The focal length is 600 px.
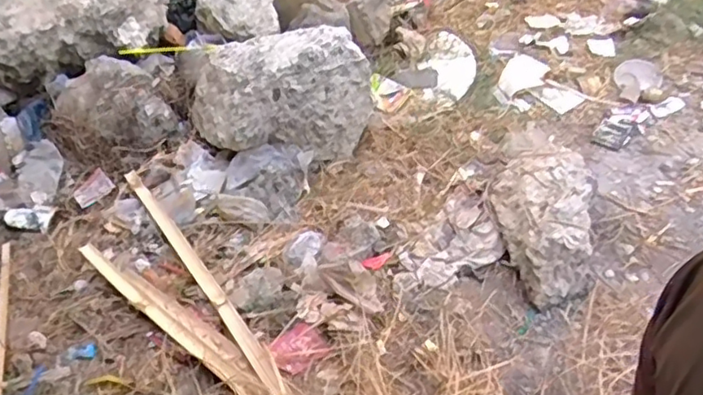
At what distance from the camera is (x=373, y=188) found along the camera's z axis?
44.64 inches

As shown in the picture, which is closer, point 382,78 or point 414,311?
point 414,311

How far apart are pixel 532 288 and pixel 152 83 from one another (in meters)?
0.846

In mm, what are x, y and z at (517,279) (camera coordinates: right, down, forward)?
(268, 134, 975)

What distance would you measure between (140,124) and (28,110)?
28.4cm

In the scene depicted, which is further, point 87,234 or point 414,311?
point 87,234

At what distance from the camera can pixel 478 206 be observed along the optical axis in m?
1.059

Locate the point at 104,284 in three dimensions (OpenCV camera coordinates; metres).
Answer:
(-0.415, 0.145, 1.010)

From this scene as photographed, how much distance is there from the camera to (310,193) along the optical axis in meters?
1.126

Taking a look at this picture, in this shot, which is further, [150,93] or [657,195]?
[150,93]

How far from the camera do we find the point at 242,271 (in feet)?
3.325

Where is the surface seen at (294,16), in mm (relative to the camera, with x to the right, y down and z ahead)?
(-128, -409, 1358)

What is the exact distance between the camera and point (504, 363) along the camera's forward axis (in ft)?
2.797

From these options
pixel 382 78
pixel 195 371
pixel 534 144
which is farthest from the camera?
pixel 382 78

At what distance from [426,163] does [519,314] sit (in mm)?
356

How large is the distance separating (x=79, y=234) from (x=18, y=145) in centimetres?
30.4

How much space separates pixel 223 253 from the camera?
104.9cm

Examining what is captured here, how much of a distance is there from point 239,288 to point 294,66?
0.398 metres

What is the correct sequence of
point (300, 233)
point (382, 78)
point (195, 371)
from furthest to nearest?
point (382, 78)
point (300, 233)
point (195, 371)

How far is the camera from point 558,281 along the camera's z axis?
2.981ft

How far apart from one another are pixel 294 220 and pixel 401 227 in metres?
0.191

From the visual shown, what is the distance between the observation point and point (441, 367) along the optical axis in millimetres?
847

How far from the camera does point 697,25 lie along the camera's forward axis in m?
1.273
